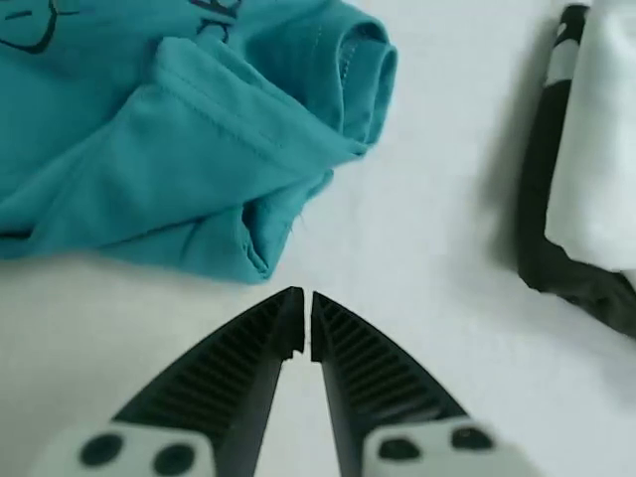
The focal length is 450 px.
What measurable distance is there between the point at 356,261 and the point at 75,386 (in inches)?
5.10

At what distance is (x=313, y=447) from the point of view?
0.640 feet

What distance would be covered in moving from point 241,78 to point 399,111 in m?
0.083

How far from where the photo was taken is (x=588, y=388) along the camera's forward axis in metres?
0.213

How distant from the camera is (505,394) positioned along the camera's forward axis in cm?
20.8

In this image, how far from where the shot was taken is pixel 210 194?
17.5 centimetres

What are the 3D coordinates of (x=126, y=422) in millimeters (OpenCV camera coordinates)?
(-35, 32, 79)

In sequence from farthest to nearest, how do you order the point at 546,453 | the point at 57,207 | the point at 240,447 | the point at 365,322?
the point at 546,453 → the point at 57,207 → the point at 365,322 → the point at 240,447

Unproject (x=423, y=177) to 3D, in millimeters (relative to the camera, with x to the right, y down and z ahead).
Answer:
(46, -29, 215)

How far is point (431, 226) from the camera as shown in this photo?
21.2 cm

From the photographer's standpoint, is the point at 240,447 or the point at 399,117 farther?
the point at 399,117

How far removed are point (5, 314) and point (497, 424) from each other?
0.219m

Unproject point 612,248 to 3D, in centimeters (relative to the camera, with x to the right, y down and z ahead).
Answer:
(10.5, 0.4, 16.6)

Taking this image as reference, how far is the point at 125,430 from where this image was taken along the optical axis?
0.075 meters

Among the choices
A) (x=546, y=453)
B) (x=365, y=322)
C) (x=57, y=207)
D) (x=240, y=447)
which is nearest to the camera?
(x=240, y=447)

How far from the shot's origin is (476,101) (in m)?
0.223

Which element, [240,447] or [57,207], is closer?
[240,447]

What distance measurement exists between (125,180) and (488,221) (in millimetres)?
161

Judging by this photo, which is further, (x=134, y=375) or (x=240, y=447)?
(x=134, y=375)

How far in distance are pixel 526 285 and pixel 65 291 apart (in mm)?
207

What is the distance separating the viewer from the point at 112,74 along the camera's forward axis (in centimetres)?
18.5

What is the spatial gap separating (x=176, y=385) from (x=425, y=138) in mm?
168

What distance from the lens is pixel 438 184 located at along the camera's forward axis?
0.706 ft
